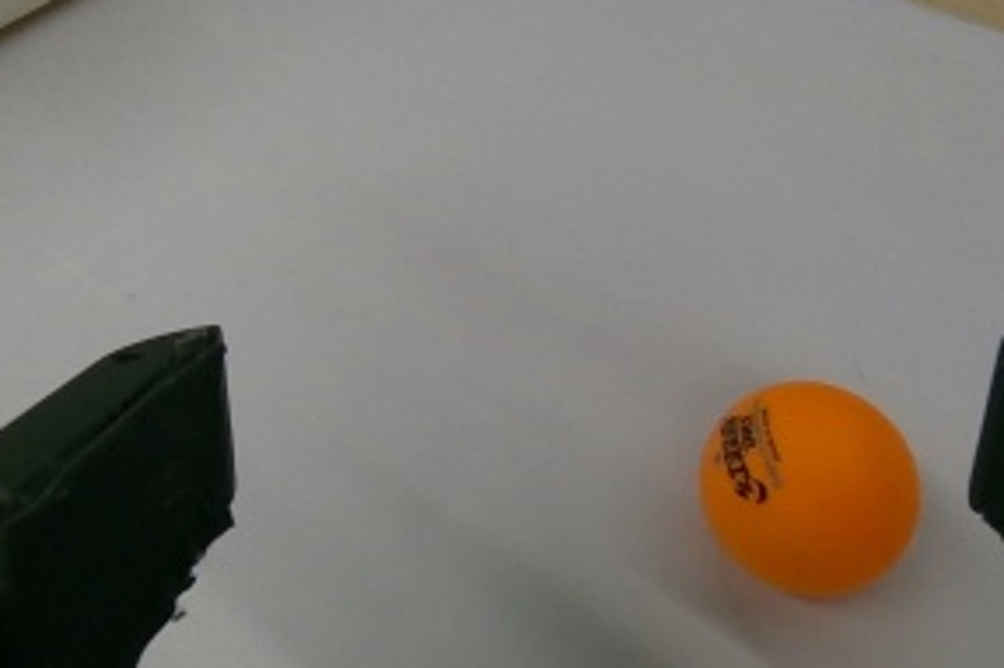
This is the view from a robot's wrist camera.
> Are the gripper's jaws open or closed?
Open
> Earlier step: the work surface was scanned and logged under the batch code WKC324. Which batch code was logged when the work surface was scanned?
WKC324
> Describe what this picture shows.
An orange ball with dark printed markings rests on a plain white or grey surface, with the dark jaws of a gripper visible at the left and right edges.
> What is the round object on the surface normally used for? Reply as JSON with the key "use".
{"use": "playing table tennis"}
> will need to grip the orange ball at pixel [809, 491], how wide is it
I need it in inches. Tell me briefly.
Close to 1.5 inches.
